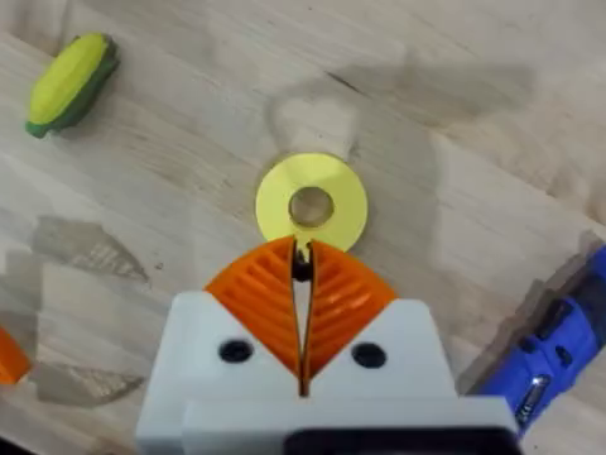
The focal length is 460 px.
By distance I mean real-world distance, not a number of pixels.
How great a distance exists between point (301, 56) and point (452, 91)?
119 millimetres

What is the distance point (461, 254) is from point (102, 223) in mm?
303

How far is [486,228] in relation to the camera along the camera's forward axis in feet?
1.245

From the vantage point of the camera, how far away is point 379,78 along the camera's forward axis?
35.4cm

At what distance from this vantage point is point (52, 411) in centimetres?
44.1

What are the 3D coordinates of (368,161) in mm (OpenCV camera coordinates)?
(52, -53, 370)

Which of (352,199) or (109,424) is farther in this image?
(109,424)

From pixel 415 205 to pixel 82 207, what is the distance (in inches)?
11.01

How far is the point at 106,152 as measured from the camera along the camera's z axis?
375mm

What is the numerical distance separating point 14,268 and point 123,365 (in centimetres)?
13.1

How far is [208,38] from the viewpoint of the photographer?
0.350 meters

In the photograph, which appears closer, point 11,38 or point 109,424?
point 11,38

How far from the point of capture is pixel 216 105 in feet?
1.191

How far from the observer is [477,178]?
14.56 inches

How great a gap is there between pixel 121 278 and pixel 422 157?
27.5 centimetres

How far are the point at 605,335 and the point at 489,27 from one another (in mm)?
248

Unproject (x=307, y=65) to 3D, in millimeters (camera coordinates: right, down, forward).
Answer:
(3, -125, 353)

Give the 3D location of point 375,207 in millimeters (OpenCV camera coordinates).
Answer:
(59, -16, 379)

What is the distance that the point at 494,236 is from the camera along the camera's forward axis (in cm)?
38.1

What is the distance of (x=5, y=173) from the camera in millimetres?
383

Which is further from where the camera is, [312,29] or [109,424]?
[109,424]
